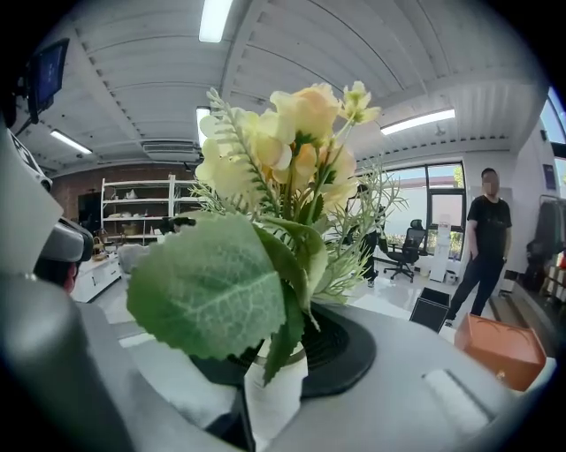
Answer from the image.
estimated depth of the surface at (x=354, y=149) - 287 centimeters
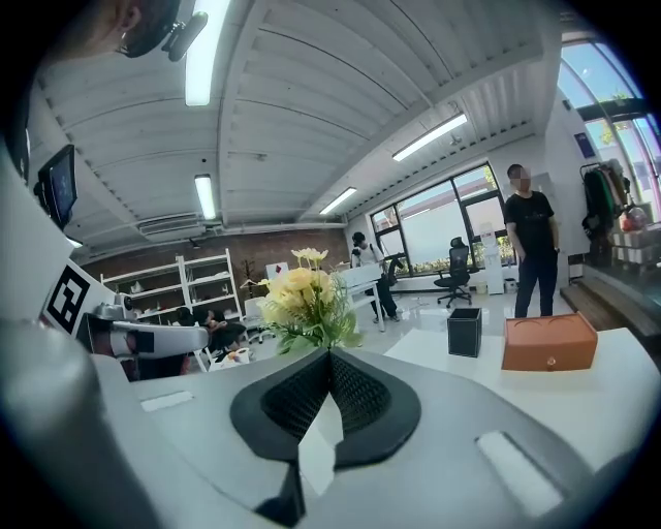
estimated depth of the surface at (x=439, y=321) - 195 centimeters
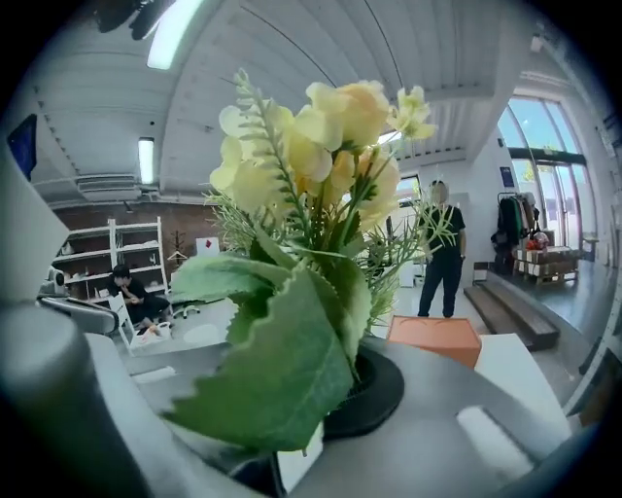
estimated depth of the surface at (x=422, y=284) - 253 centimeters
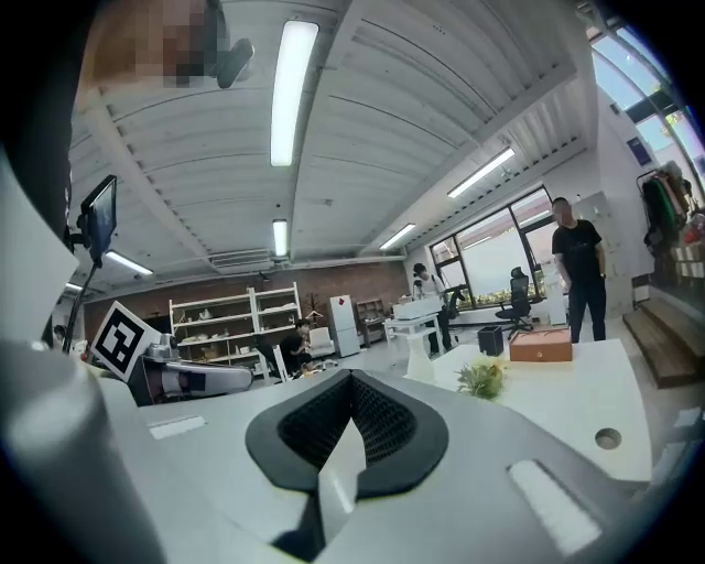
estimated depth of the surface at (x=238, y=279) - 380 centimeters
